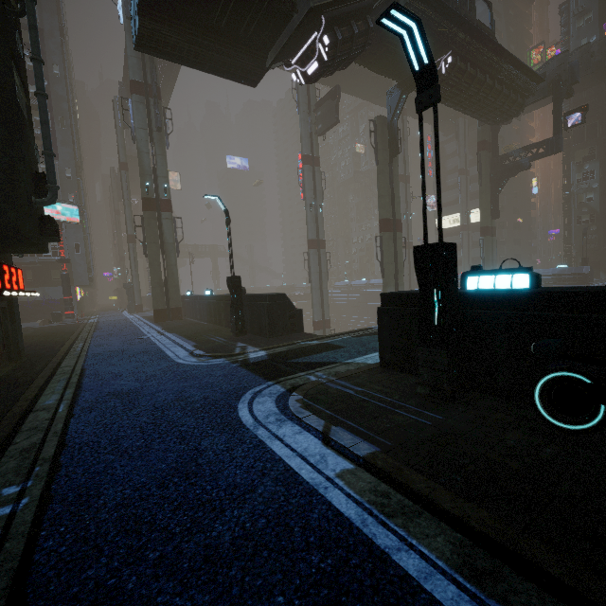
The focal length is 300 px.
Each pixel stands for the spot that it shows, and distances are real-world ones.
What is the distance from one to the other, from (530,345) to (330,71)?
61.3 feet

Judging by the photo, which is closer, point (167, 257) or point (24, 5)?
point (24, 5)

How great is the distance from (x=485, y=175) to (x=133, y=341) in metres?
36.2

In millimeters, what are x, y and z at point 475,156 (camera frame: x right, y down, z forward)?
(31688, -26826, 55562)

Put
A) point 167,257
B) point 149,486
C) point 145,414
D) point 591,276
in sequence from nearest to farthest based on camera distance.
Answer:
point 149,486 → point 145,414 → point 167,257 → point 591,276

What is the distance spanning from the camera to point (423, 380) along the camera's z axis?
6.13 m

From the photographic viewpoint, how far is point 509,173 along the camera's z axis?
1225 inches

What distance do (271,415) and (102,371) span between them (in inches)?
286

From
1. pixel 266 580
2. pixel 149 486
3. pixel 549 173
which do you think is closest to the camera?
pixel 266 580

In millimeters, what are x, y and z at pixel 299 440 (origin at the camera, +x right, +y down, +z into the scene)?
(-51, 2128, 4680)

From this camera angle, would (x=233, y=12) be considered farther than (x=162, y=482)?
Yes

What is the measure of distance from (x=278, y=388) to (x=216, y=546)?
13.9ft

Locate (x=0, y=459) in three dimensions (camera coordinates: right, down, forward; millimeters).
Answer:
(-4797, 2485, 4805)

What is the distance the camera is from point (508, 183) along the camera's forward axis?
5603cm

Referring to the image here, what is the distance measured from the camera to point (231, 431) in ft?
16.9

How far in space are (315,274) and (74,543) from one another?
31244 millimetres

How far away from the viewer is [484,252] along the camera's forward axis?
33.0 meters

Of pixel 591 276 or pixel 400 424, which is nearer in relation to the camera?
pixel 400 424

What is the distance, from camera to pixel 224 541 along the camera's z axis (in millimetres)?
2920

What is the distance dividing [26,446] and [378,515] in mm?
5819

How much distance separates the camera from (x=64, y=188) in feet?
121

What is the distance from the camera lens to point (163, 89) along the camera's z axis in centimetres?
3997

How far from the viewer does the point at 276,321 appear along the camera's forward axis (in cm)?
1395
